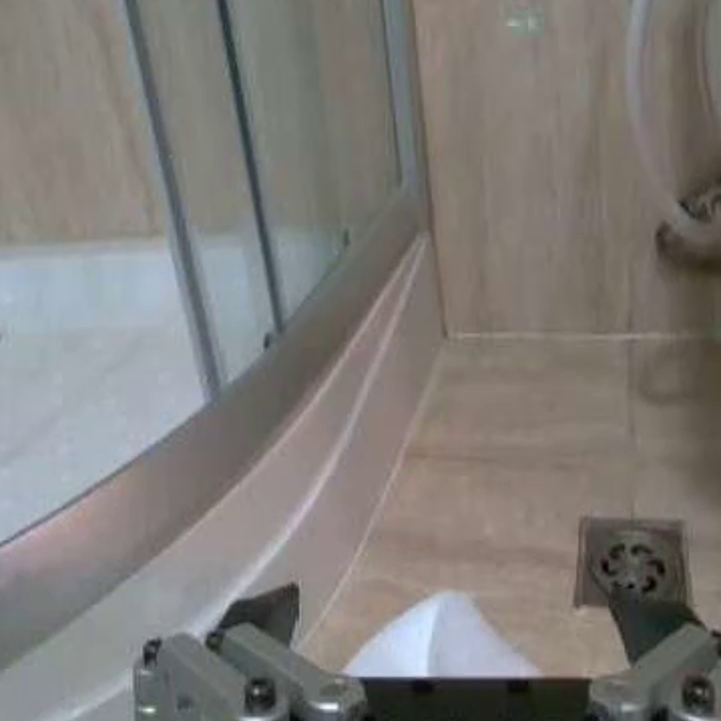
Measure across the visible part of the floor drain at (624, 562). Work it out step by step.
True size ~ 9.5 cm
Opposite edges: (579, 562), (685, 562)
Size in pixels = 685 - 579 = 106 px
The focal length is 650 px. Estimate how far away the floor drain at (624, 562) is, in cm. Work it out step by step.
Depth = focal length * true size / size in pixels = 650 * 9.5 / 106 = 58.3 cm
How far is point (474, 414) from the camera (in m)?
0.813
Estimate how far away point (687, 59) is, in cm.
75.5
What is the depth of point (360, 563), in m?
0.651
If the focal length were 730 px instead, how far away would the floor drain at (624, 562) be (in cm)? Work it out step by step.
Depth = focal length * true size / size in pixels = 730 * 9.5 / 106 = 65.4 cm
